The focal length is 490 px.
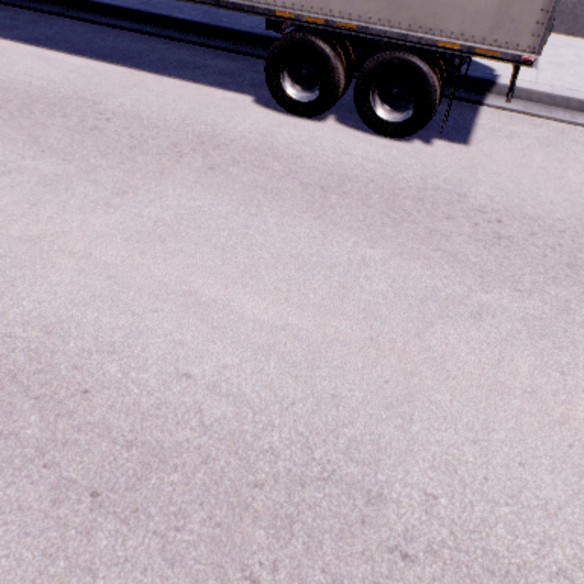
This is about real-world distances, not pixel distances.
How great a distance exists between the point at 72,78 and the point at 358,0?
4.43 metres

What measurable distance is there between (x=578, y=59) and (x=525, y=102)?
2365 mm

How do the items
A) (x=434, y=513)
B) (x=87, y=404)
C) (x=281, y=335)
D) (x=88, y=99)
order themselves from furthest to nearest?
(x=88, y=99)
(x=281, y=335)
(x=87, y=404)
(x=434, y=513)

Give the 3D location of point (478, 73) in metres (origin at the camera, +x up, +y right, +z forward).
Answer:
(3.56, 3.05, 7.68)

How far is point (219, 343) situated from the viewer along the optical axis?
12.2 feet

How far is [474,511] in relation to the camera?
284cm

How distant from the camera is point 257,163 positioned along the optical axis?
5743 mm

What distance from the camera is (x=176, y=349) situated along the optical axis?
365 centimetres

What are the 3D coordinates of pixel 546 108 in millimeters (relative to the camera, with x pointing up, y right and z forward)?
(2869, 3991, 7325)

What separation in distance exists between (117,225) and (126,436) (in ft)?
7.58

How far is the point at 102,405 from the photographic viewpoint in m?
3.28

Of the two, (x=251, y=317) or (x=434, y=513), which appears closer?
(x=434, y=513)

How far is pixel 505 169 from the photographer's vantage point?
5955 millimetres

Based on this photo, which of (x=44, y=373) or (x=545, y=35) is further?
(x=545, y=35)

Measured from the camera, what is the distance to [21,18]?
9.28m

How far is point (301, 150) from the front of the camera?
6024 mm

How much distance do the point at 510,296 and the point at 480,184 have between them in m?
1.96

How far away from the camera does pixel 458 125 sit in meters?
6.86

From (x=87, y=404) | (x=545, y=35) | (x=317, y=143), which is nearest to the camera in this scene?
(x=87, y=404)

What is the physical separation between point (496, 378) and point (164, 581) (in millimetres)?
2542

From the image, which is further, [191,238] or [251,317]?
[191,238]

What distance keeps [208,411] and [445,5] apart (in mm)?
4887

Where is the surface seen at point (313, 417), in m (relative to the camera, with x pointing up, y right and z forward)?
(-0.84, 0.15, 3.27)
